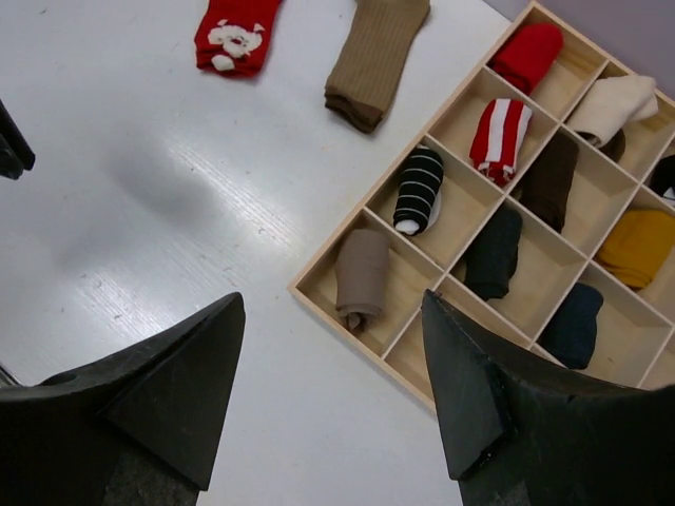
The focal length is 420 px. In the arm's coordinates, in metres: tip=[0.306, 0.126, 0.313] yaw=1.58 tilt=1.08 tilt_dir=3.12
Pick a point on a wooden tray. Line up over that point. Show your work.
Wooden tray: pixel (348, 327)
Going straight down, the gripper lands at: (331, 323)
Error right in the picture ≈ 0.018 m
Error up in the picture ≈ -0.003 m
Picture right, in the arm's axes = (cos(yaw), sin(yaw)) = (cos(1.58), sin(1.58)) = (-0.009, 1.000)
Picture up, in the arm's axes = (-sin(yaw), cos(yaw)) = (-1.000, -0.009)
Move = error right * picture right + error up * picture up = 0.018 * (-0.009, 1.000) + (-0.003) * (-1.000, -0.009) = (0.003, 0.018) m
Target = tip + move = (0.306, 0.126) + (0.003, 0.018) = (0.309, 0.144) m
Length of the move = sqrt(0.003^2 + 0.018^2) = 0.018 m
Already lined up (within 0.02 m)? 0.018 < 0.02, so yes
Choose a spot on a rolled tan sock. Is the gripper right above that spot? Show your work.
Rolled tan sock: pixel (363, 276)
Going straight down, the gripper lands at: (331, 323)
Error right in the picture ≈ 0.031 m
Error up in the picture ≈ 0.046 m
Picture right, in the arm's axes = (cos(yaw), sin(yaw)) = (cos(1.58), sin(1.58)) = (-0.009, 1.000)
Picture up, in the arm's axes = (-sin(yaw), cos(yaw)) = (-1.000, -0.009)
Move = error right * picture right + error up * picture up = 0.031 * (-0.009, 1.000) + 0.046 * (-1.000, -0.009) = (-0.046, 0.031) m
Target = tip + move = (0.306, 0.126) + (-0.046, 0.031) = (0.260, 0.157) m
Length of the move = sqrt((-0.046)^2 + 0.031^2) = 0.055 m
Lined up (within 0.02 m)? 0.055 >= 0.02, so no
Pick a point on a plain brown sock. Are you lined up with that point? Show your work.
Plain brown sock: pixel (375, 58)
Going straight down, the gripper lands at: (331, 323)
Error right in the picture ≈ 0.052 m
Error up in the picture ≈ 0.320 m
Picture right, in the arm's axes = (cos(yaw), sin(yaw)) = (cos(1.58), sin(1.58)) = (-0.009, 1.000)
Picture up, in the arm's axes = (-sin(yaw), cos(yaw)) = (-1.000, -0.009)
Move = error right * picture right + error up * picture up = 0.052 * (-0.009, 1.000) + 0.320 * (-1.000, -0.009) = (-0.320, 0.049) m
Target = tip + move = (0.306, 0.126) + (-0.320, 0.049) = (-0.014, 0.175) m
Length of the move = sqrt((-0.320)^2 + 0.049^2) = 0.324 m
Lined up (within 0.02 m)? 0.324 >= 0.02, so no
